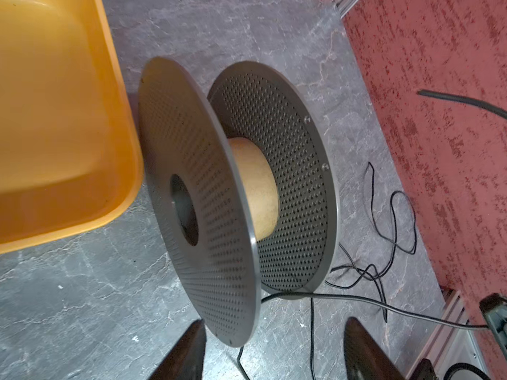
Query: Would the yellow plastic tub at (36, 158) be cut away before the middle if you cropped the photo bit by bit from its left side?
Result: yes
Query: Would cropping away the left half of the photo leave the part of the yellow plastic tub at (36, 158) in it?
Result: no
